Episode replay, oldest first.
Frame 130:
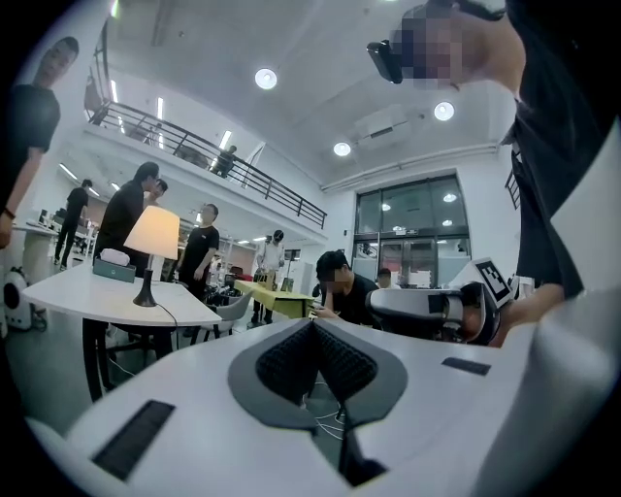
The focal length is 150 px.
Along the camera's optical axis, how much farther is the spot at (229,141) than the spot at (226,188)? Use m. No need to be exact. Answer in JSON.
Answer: {"result_m": 1.2}
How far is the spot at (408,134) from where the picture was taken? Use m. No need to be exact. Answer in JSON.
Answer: {"result_m": 3.0}
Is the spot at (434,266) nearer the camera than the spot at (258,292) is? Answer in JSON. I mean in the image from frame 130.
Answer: {"result": false}
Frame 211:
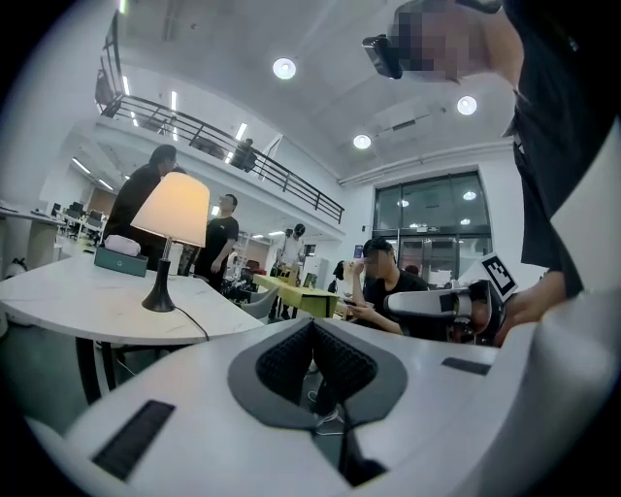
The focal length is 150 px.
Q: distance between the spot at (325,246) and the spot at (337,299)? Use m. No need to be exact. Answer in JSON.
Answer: {"result_m": 4.0}
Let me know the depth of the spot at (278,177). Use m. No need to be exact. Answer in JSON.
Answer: {"result_m": 3.9}
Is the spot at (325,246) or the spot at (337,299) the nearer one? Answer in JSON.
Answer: {"result": "spot at (337,299)"}
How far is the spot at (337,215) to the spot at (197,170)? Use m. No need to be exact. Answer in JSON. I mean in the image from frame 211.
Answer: {"result_m": 4.4}
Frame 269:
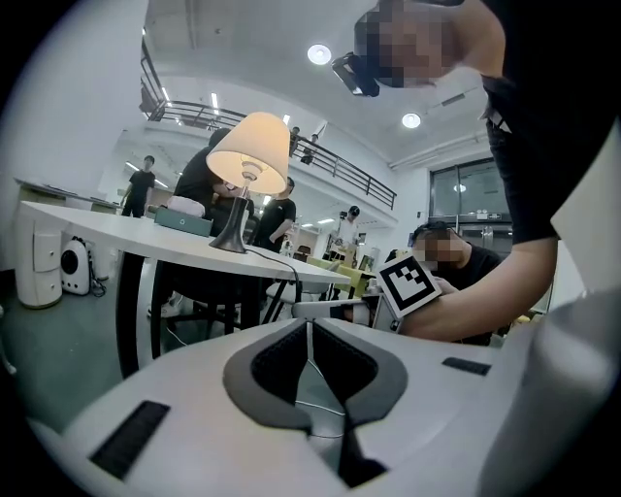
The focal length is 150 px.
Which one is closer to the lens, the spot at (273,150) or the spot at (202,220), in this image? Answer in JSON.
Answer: {"result": "spot at (273,150)"}
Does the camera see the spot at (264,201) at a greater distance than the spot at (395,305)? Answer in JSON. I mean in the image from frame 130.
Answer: {"result": true}
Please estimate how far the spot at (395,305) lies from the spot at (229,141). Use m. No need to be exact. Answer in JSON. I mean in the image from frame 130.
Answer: {"result_m": 6.4}
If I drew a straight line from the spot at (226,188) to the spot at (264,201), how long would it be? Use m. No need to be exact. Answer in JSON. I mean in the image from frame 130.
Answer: {"result_m": 1.0}
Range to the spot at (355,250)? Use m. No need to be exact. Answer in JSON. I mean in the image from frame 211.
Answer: {"result_m": 4.7}
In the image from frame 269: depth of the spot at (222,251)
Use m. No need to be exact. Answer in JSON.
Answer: {"result_m": 0.3}
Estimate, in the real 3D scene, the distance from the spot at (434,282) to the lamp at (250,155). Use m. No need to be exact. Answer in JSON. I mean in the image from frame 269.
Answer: {"result_m": 0.4}
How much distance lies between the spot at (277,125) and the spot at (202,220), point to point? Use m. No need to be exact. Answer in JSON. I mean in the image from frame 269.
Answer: {"result_m": 0.5}
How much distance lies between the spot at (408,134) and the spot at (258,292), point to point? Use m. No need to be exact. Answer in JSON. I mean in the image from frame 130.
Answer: {"result_m": 5.2}
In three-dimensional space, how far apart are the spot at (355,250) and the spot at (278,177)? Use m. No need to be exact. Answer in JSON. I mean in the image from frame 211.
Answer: {"result_m": 3.3}
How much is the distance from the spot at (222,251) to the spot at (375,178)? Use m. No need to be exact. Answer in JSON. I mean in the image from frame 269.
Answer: {"result_m": 5.2}
